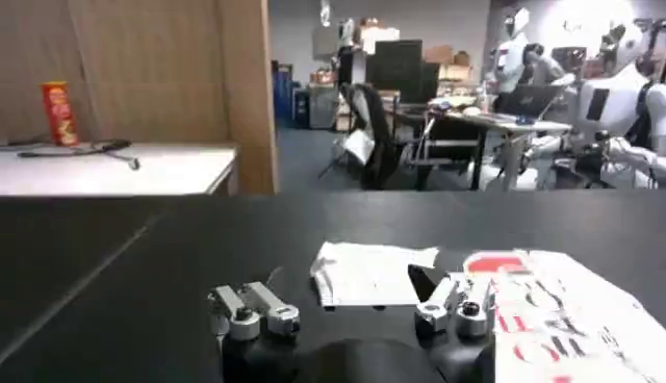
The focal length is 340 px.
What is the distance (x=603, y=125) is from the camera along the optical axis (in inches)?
73.63

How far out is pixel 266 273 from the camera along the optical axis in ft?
1.435

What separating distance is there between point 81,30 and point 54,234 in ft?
3.521

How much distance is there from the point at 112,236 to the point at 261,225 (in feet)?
0.738

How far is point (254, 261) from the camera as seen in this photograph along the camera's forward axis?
0.461 m

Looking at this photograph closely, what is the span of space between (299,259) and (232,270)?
0.088 metres

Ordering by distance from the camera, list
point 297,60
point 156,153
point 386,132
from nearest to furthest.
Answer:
1. point 156,153
2. point 386,132
3. point 297,60

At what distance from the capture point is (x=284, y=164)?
4.222 metres

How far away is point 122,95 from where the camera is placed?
1.337 meters

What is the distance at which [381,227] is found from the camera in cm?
56.5

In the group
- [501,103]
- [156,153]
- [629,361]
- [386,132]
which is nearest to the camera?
[629,361]

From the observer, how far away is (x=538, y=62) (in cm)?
271.5

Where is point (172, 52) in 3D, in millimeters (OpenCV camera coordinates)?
(-619, -544, 1334)

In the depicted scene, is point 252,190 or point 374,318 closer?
point 374,318

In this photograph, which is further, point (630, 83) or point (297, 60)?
point (297, 60)

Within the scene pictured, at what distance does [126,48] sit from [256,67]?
603 mm

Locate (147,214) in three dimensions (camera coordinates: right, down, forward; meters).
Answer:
(-0.324, 0.041, 0.604)

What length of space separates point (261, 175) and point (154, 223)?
0.667 meters

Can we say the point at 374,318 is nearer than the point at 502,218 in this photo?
Yes

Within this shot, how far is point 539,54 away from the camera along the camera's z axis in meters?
2.716

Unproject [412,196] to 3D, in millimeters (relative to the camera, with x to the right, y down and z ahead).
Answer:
(168, 9, 703)

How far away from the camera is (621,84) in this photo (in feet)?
5.992

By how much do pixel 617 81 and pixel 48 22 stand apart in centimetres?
265.2
